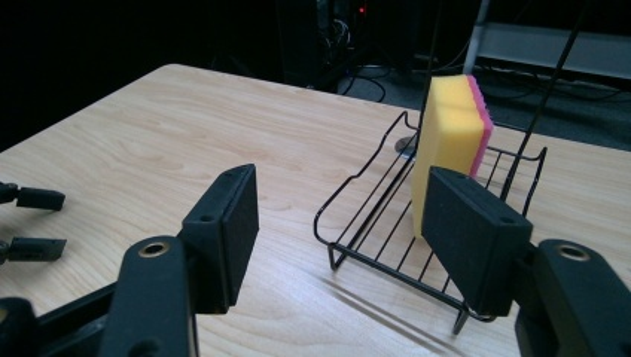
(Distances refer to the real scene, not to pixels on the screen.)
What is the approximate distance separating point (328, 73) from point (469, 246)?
1732 millimetres

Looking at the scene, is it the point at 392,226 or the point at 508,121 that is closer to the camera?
the point at 392,226

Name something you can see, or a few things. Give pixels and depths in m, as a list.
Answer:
- rack (407,222): 0.324 m

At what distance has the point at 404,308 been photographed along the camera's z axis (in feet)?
0.85

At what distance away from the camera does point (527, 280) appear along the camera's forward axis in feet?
0.22

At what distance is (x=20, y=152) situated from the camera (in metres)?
0.48

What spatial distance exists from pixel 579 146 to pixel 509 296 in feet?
1.36

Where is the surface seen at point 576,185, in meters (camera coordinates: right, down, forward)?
(0.274, 0.007, 0.336)

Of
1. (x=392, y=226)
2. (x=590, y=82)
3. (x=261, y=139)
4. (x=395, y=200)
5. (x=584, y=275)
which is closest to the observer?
(x=584, y=275)

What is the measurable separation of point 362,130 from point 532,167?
0.20 meters

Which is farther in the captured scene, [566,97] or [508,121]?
[566,97]

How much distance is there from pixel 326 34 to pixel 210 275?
179.3cm

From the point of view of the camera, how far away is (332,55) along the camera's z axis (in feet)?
5.72

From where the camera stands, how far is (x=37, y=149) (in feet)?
1.58

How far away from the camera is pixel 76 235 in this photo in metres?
0.35

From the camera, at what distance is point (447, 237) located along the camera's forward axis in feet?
0.28

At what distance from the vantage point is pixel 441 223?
0.293ft

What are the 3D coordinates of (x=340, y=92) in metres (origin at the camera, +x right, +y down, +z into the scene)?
(0.138, -0.468, 1.774)
